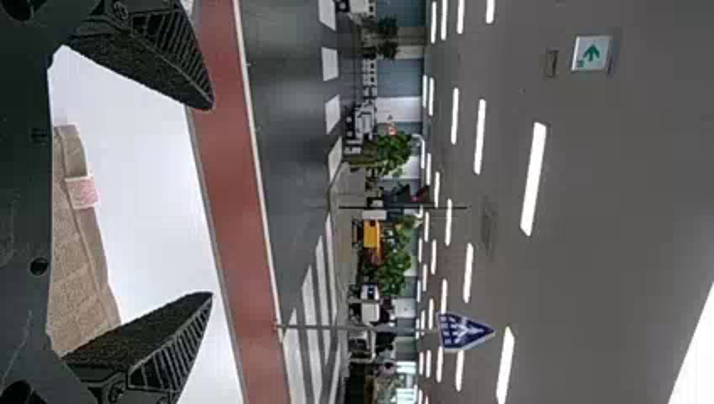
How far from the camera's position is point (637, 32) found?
234.1 cm

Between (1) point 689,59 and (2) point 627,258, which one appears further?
(2) point 627,258

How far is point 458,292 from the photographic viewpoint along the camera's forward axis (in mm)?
7881

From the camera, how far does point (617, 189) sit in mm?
2551

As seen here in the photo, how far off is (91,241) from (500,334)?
18.622ft

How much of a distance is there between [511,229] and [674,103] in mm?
2855

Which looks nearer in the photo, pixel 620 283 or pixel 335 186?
pixel 620 283

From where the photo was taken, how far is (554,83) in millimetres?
3488

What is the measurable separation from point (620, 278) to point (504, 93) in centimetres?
319.8

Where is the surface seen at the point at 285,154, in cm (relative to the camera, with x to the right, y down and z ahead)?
(-78.7, -51.0, 400.3)

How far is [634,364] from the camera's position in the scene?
2383 millimetres

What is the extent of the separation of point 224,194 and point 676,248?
2.784m

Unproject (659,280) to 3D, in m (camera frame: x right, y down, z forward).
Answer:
(1.807, 0.478, 2.159)

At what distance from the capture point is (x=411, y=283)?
47.414ft

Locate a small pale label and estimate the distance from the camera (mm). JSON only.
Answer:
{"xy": [81, 192], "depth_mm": 300}

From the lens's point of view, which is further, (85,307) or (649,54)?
(649,54)

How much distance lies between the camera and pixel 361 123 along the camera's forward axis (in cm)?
941.1

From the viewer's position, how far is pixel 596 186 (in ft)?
9.172
